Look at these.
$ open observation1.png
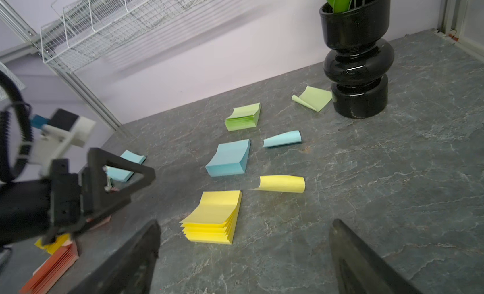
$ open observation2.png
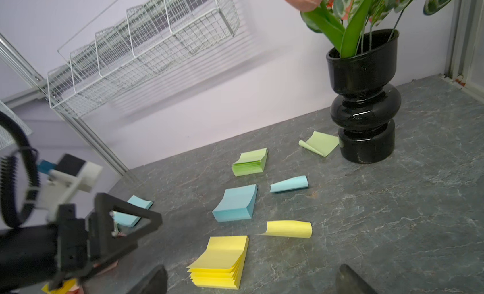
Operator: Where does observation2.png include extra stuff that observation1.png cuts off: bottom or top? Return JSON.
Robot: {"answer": "top"}
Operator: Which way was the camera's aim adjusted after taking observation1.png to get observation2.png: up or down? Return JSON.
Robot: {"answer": "up"}
